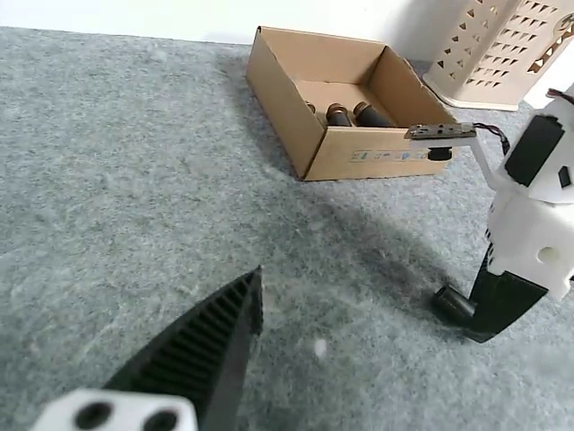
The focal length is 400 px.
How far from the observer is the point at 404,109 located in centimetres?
41.9

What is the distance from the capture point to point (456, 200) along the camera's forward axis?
369 mm

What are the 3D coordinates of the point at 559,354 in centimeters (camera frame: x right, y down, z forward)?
(18.8, 9.6, 28.0)

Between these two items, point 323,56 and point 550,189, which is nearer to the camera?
point 550,189

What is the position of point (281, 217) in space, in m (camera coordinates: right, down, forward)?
(-0.004, 0.002, 0.286)

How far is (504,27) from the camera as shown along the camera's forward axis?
434 millimetres

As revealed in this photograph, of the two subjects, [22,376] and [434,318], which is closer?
[22,376]

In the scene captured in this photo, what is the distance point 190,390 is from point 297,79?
385 millimetres

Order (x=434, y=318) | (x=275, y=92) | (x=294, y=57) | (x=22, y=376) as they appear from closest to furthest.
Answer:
(x=22, y=376) < (x=434, y=318) < (x=275, y=92) < (x=294, y=57)

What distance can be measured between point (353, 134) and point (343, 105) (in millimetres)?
137

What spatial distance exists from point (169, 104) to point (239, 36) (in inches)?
5.81

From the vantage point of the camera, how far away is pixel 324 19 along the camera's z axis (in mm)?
464

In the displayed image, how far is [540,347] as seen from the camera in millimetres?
279

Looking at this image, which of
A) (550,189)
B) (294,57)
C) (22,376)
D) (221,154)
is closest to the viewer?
(22,376)

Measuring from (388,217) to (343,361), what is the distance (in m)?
0.134

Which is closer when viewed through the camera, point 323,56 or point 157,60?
point 157,60

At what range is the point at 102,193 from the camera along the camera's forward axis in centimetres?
25.4

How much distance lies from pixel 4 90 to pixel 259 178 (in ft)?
0.626

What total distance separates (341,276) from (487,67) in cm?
35.6

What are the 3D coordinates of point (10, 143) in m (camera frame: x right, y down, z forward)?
(-0.177, -0.046, 0.259)

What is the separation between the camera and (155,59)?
0.369m

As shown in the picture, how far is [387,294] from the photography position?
26.9 centimetres

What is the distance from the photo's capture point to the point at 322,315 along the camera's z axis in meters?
0.242
